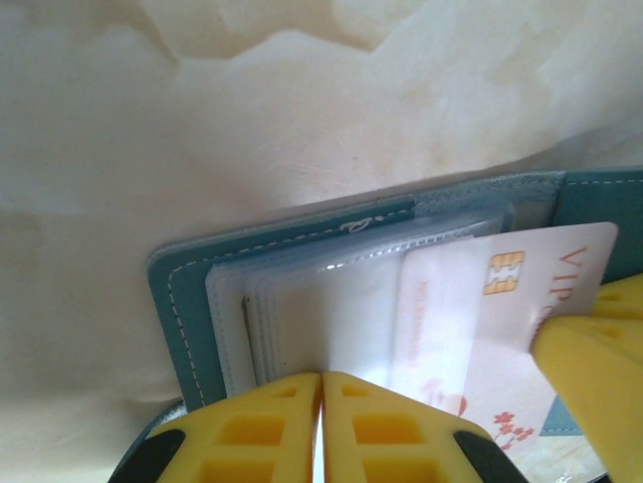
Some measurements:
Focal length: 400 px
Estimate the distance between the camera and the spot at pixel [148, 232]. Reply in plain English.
Measured from the camera, the spot at pixel [148, 232] is 7.2 cm away.

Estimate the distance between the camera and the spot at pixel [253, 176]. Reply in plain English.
Measured from the camera, the spot at pixel [253, 176] is 7.5 cm away.

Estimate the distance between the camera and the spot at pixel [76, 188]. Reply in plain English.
Measured from the camera, the spot at pixel [76, 188] is 6.4 cm away.

